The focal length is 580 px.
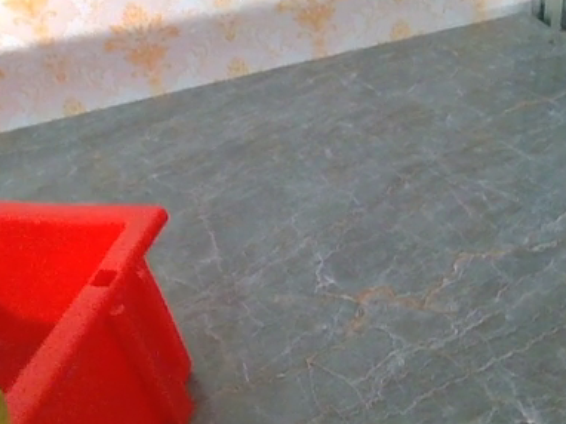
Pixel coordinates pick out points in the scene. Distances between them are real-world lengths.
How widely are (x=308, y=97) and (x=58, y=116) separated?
222mm

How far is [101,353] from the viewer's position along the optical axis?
0.17 m

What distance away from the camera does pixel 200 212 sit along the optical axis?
12.81 inches

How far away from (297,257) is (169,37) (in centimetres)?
26.7

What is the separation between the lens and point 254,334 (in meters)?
0.25

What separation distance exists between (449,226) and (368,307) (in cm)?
6.4

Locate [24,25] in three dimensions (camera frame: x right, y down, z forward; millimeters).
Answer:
(-200, -144, 447)

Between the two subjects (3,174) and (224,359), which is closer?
(224,359)

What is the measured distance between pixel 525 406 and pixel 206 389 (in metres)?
0.12

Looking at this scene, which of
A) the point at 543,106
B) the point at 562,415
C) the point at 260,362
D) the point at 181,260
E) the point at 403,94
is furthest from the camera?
the point at 403,94

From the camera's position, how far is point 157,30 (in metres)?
0.46

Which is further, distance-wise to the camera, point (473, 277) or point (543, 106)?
point (543, 106)

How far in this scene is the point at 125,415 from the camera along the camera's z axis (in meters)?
0.19

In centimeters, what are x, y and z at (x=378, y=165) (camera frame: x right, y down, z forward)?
(5.5, -2.7, 33.1)

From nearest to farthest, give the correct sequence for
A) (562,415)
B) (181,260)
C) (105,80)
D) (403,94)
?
(562,415) < (181,260) < (403,94) < (105,80)

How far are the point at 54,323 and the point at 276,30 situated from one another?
0.32 meters

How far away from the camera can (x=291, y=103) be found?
410 millimetres

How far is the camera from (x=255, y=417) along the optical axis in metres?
0.22

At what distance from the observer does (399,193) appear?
1.004 feet

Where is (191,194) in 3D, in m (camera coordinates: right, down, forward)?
(-0.053, -0.010, 0.341)

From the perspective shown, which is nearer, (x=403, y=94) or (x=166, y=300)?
(x=166, y=300)

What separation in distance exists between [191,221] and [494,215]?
6.23 inches

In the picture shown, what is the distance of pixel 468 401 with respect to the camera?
0.676 ft
